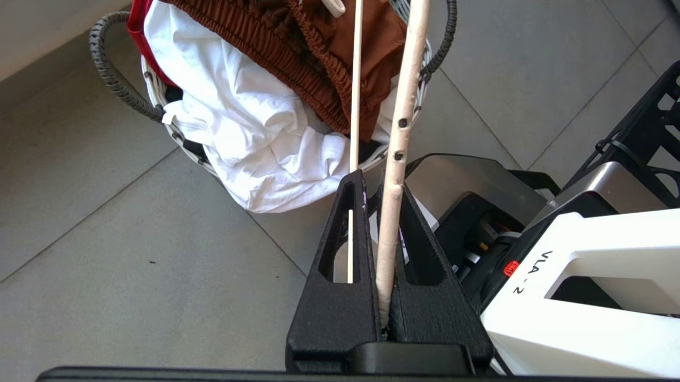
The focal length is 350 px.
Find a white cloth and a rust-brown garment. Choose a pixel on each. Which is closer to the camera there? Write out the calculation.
White cloth: pixel (239, 113), depth ≈ 38.6 cm
Rust-brown garment: pixel (287, 32), depth ≈ 33.8 cm
Depths: 33.8 < 38.6
Closer: rust-brown garment
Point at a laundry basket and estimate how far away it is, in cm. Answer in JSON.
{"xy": [98, 43], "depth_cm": 33.8}
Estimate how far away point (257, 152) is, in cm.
40.1
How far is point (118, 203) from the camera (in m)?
0.69
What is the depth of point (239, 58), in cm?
36.4
